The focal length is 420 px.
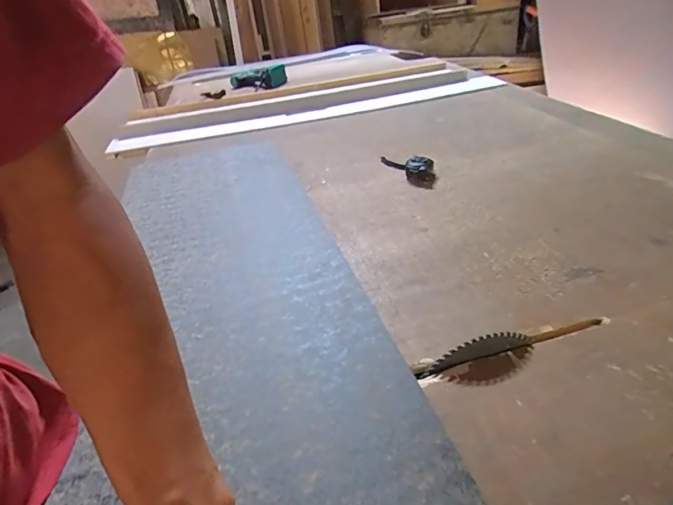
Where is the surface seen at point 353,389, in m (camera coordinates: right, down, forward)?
(0.019, 0.151, 0.462)

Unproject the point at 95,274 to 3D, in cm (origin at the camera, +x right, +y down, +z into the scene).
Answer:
(-14.5, 1.3, 25.1)

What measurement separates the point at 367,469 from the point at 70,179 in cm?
33.9

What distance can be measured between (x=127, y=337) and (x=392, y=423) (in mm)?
278

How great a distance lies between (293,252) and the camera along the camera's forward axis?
695mm

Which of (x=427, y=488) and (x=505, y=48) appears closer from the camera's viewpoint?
(x=427, y=488)

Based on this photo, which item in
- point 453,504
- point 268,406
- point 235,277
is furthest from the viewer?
point 235,277

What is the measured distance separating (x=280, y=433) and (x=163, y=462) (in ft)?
0.650

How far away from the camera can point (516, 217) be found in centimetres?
70.1

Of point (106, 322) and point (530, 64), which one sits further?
point (530, 64)

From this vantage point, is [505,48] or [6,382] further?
[505,48]

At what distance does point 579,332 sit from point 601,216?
0.808 ft

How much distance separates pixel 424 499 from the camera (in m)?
0.364

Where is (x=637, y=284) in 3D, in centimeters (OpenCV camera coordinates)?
(39.6, 4.2, 55.1)

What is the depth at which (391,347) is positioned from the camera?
1.633ft

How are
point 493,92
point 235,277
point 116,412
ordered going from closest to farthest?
point 116,412, point 235,277, point 493,92

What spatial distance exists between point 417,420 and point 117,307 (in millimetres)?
306

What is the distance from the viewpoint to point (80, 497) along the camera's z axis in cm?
38.6

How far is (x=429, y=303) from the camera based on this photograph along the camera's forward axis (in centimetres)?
56.5

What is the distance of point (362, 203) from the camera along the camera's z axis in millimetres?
822

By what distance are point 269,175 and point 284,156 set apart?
8.5cm

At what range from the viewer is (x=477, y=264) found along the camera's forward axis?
0.622 metres

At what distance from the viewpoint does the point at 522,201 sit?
0.722m
